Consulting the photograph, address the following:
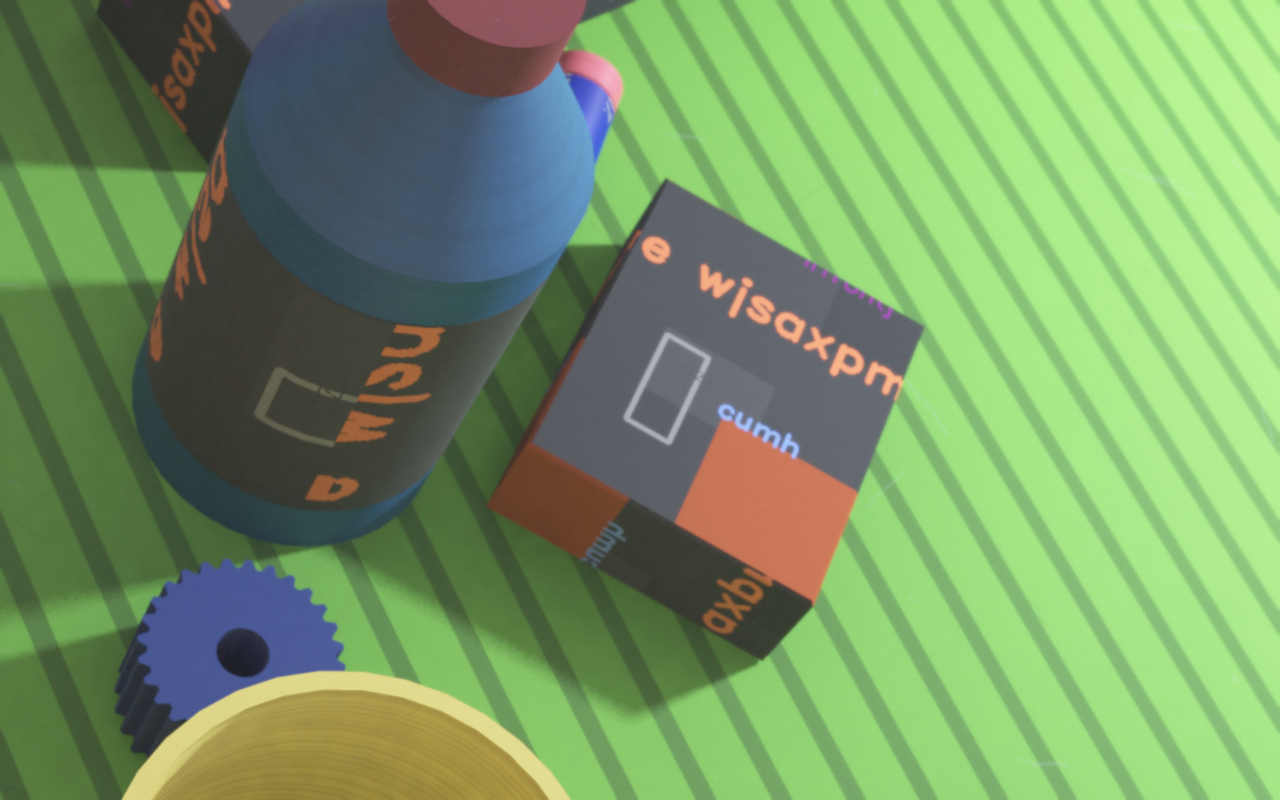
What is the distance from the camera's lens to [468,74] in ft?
1.304

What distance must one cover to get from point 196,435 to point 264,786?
9.3 cm

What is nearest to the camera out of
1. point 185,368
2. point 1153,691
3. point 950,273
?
point 185,368

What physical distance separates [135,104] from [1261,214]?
0.294 metres

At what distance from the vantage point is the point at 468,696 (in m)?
0.488

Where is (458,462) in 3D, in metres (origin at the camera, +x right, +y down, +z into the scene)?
(-0.038, 0.013, 0.516)

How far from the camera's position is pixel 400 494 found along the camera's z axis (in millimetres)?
490

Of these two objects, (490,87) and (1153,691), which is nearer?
(490,87)

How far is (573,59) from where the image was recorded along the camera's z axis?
56.2 centimetres

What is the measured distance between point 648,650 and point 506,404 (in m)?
0.062

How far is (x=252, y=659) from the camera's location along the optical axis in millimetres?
460

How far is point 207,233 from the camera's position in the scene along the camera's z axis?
0.442 meters

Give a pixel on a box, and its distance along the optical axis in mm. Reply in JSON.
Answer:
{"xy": [712, 422], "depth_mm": 511}

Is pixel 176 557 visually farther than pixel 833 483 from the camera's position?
No

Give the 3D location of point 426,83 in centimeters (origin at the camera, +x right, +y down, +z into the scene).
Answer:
(-3.5, -5.1, 40.3)

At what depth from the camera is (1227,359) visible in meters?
0.615

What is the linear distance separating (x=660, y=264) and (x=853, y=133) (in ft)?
0.329

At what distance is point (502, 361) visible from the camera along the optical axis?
0.534m
